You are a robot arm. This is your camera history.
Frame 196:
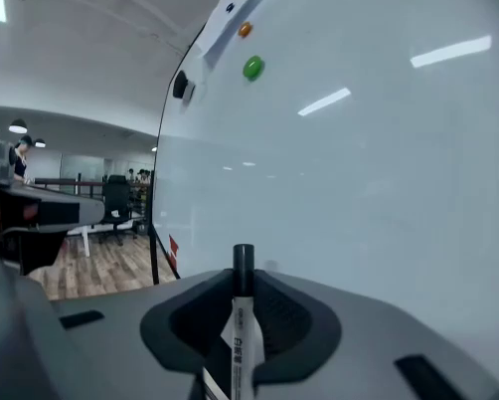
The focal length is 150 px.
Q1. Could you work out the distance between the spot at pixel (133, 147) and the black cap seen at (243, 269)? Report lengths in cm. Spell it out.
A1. five hundred forty-nine centimetres

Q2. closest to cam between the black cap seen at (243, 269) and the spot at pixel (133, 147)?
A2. the black cap seen at (243, 269)

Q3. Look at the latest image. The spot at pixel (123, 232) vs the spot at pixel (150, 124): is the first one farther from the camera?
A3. no

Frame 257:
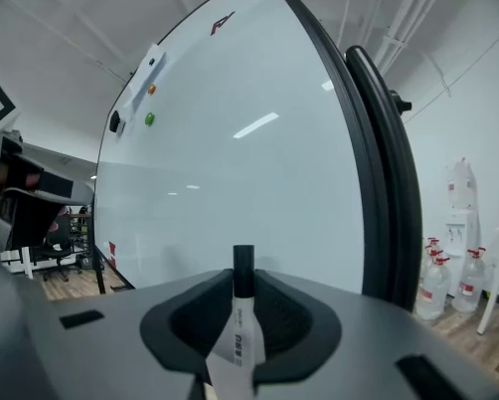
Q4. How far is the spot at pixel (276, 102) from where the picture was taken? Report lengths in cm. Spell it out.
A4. thirteen centimetres

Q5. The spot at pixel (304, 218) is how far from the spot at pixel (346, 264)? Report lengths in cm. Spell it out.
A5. five centimetres

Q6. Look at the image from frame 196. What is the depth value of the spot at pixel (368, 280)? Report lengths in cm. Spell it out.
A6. seven centimetres

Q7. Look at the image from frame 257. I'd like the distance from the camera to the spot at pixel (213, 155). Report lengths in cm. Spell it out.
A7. seventeen centimetres

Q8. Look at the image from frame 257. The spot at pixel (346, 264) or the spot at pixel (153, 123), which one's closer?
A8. the spot at pixel (346, 264)

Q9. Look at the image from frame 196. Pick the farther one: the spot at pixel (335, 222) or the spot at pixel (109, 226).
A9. the spot at pixel (109, 226)

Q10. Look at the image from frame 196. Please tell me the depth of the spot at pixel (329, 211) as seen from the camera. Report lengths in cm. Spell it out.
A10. nine centimetres

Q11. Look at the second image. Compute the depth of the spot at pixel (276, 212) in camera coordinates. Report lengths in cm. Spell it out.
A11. thirteen centimetres

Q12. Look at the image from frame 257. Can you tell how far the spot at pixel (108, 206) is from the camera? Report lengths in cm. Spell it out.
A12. forty-three centimetres

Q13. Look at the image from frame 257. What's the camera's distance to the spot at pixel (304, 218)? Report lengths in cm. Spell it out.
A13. eleven centimetres

